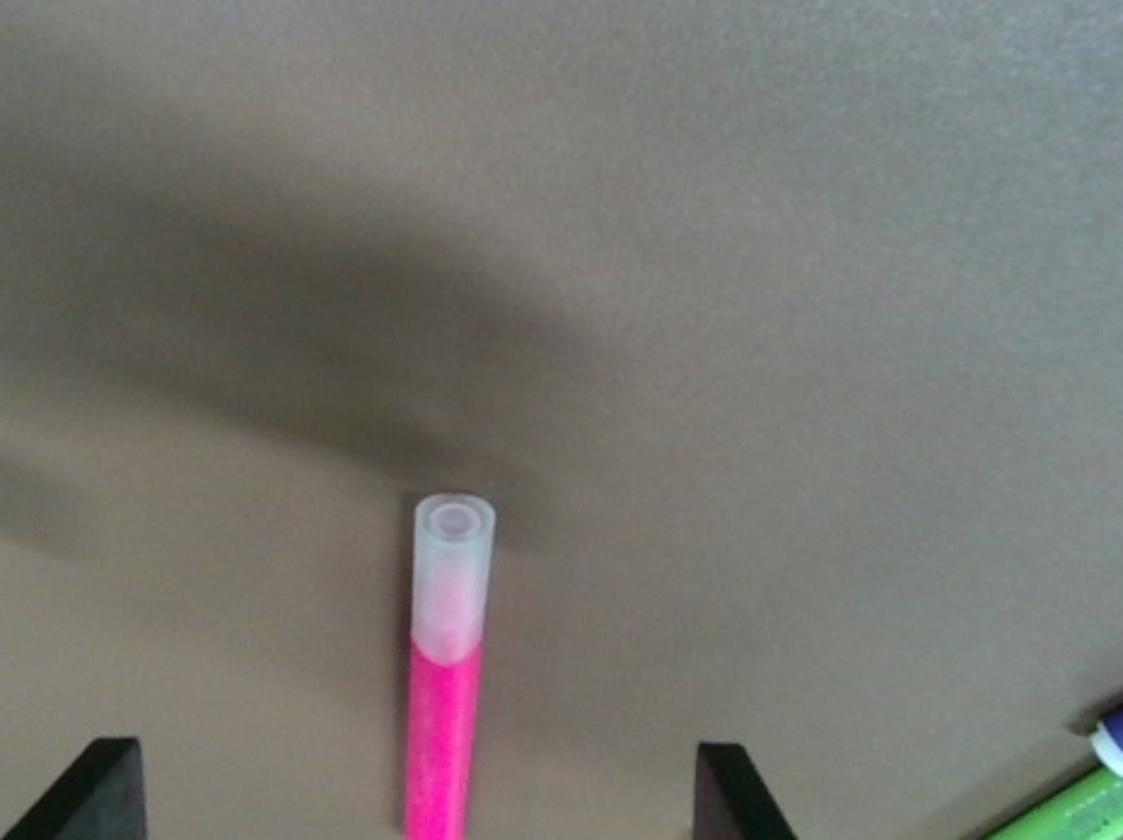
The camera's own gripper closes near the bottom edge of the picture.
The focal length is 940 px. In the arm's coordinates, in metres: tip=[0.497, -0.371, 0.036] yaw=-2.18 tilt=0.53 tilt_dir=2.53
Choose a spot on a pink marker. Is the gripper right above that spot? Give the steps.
Pink marker: pixel (452, 539)
Going straight down, the gripper lands at: (426, 641)
Error right in the picture ≈ 0.006 m
Error up in the picture ≈ 0.026 m
Picture right, in the arm's axes = (cos(yaw), sin(yaw)) = (cos(-2.18), sin(-2.18)) = (-0.572, -0.820)
Picture up, in the arm's axes = (-sin(yaw), cos(yaw)) = (0.820, -0.572)
Move = error right * picture right + error up * picture up = 0.006 * (-0.572, -0.820) + 0.026 * (0.820, -0.572) = (0.018, -0.020) m
New position = tip + move = (0.497, -0.371) + (0.018, -0.020) = (0.515, -0.391) m
Length of the move = sqrt(0.018^2 + (-0.020)^2) = 0.027 m
Lined up (within 0.02 m)? 0.027 >= 0.02, so no
